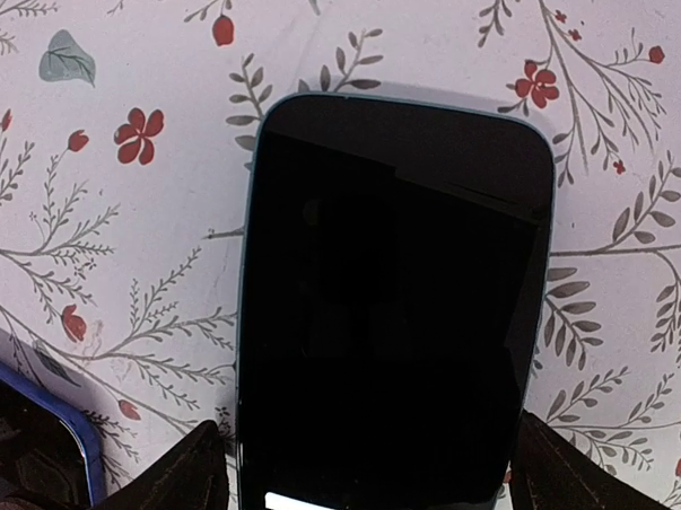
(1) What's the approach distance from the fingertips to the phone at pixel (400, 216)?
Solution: Approx. 0.018 meters
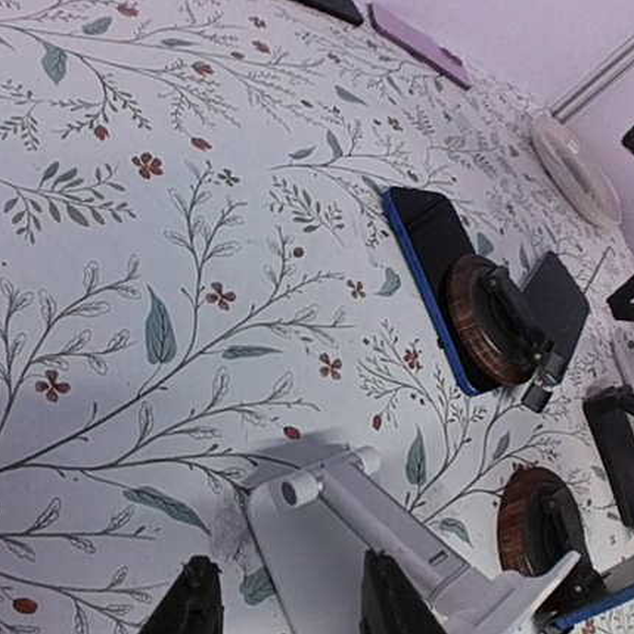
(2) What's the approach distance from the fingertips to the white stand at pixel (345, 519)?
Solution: Approx. 0.061 meters
